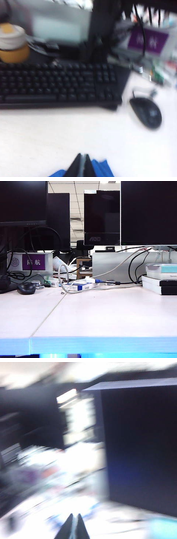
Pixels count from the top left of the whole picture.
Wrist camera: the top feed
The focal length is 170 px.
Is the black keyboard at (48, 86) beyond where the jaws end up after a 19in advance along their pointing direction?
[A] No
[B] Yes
A
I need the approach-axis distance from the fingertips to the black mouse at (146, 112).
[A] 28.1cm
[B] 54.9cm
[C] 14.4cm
A
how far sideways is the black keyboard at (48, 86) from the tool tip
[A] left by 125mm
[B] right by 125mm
A
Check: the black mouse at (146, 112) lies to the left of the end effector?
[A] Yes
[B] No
B
